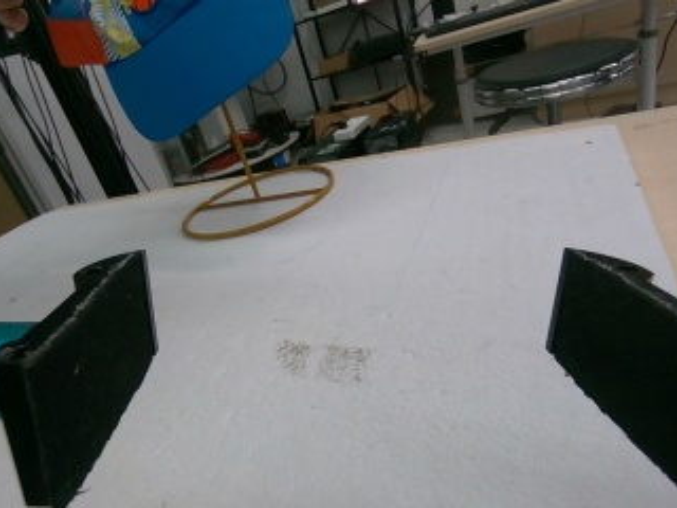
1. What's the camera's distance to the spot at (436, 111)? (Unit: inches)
about 113.3 inches
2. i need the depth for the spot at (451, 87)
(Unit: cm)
about 274.5 centimetres
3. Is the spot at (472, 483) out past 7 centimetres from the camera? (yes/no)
yes
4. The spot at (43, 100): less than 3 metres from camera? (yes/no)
yes
